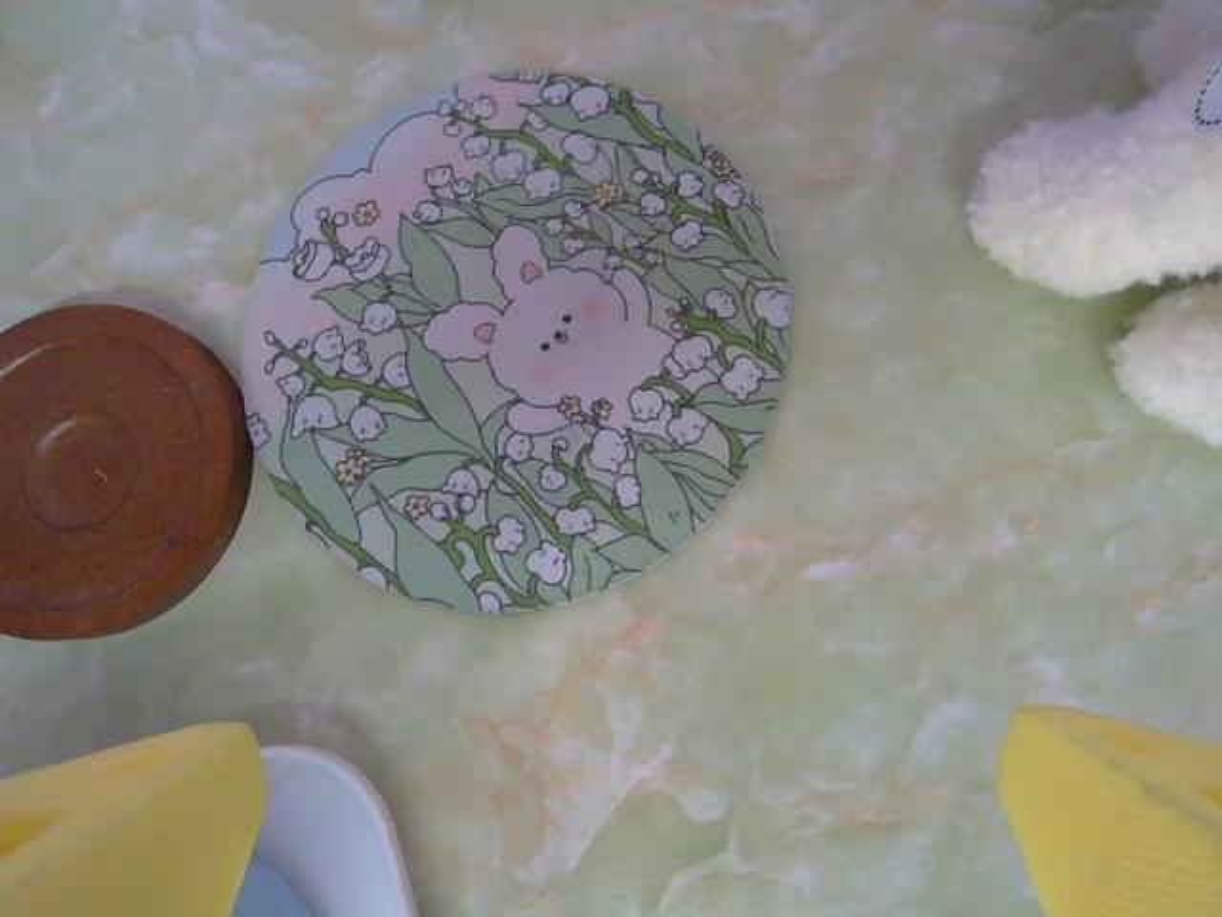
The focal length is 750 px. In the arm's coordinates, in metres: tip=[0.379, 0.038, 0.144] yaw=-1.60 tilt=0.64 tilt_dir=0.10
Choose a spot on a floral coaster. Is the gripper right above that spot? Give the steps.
Floral coaster: pixel (518, 335)
Going straight down, the gripper lands at: (672, 671)
Offset right in the picture ≈ -0.046 m
Offset up in the picture ≈ 0.105 m
Picture right, in the arm's axes = (cos(yaw), sin(yaw)) = (cos(-1.60), sin(-1.60)) = (-0.029, -1.000)
Picture up, in the arm's axes = (-sin(yaw), cos(yaw)) = (1.000, -0.029)
Move = offset right * picture right + offset up * picture up = -0.046 * (-0.029, -1.000) + 0.105 * (1.000, -0.029) = (0.106, 0.043) m
Goal = tip + move = (0.379, 0.038) + (0.106, 0.043) = (0.485, 0.081) m
Length of the move = sqrt(0.106^2 + 0.043^2) = 0.114 m
Lined up (within 0.02 m)? 0.114 >= 0.02, so no
